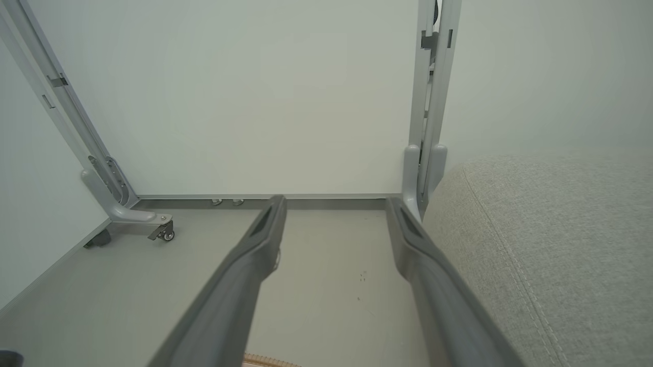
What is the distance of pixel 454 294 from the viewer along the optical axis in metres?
0.065

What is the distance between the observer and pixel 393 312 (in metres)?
0.562

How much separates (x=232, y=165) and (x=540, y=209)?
30.23 inches

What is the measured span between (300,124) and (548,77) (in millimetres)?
600

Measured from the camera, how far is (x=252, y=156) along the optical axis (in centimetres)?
76.5

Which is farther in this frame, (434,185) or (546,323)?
(434,185)

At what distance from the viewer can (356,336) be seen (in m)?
0.528

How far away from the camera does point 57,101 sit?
0.654m

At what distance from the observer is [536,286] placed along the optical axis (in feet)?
0.687

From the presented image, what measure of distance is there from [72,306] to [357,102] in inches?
37.59

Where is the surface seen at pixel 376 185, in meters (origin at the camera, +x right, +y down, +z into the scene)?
(0.148, -0.053, 0.773)

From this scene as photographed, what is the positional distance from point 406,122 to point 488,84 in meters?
0.198

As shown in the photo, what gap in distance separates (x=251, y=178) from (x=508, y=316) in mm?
753

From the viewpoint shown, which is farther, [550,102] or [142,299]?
[142,299]

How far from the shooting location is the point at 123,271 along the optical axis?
0.728 meters

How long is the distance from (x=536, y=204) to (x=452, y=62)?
1.417ft

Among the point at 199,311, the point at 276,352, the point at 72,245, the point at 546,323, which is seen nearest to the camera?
the point at 199,311

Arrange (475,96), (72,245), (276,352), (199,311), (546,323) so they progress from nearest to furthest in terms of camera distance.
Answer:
(199,311) → (546,323) → (276,352) → (475,96) → (72,245)

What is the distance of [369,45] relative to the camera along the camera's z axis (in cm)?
56.0

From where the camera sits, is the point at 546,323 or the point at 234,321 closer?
the point at 234,321

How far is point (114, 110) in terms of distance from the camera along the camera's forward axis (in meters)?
0.730

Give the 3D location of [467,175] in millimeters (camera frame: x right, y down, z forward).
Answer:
(212, -41, 375)

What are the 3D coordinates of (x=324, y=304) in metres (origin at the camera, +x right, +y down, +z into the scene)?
(-0.010, 0.247, 0.595)
